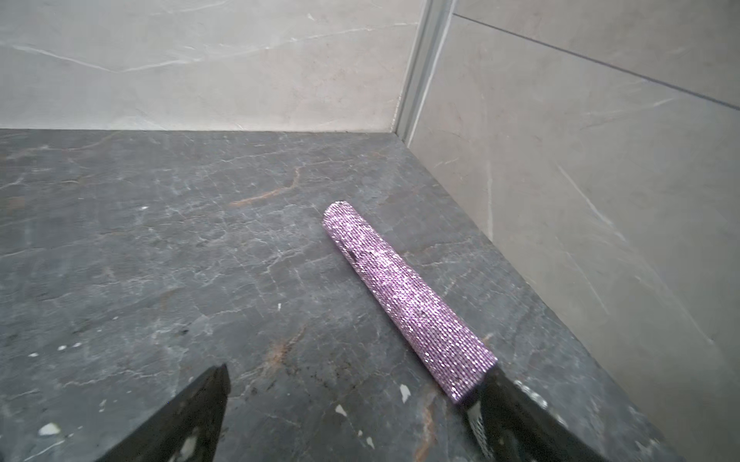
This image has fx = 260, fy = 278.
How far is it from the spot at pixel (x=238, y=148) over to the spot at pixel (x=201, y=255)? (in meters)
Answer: 0.188 meters.
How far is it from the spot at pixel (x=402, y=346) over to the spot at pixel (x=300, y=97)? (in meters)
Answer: 0.395 meters.
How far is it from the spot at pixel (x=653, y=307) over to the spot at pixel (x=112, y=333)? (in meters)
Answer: 0.451 meters.
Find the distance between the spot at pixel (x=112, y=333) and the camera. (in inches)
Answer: 7.1 inches.
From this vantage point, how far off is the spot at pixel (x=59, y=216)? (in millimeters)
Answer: 239 millimeters.
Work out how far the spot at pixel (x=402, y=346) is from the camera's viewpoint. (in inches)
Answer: 8.3 inches.
